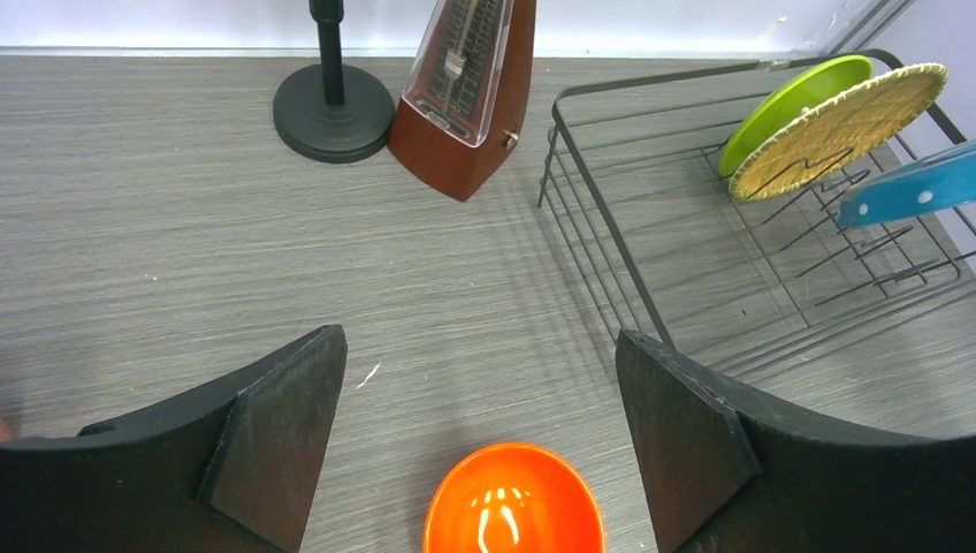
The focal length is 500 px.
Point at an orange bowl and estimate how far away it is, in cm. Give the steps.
Location: (513, 504)
Edge pixels: (433, 497), (594, 497)
Apparent span = 594 - 433 = 161 px
Real span ≈ 10.1 cm
Distance from the camera = focal length * real span / apparent span = 500 * 10.1 / 161 = 31.4 cm
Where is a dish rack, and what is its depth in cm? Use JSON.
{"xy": [744, 279], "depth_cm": 48.4}
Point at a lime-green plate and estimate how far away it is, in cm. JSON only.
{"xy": [845, 72], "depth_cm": 41.6}
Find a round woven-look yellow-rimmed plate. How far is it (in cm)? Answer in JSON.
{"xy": [855, 121], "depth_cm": 42.5}
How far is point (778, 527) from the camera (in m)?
0.068
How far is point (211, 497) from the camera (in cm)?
7.8
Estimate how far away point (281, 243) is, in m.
0.402
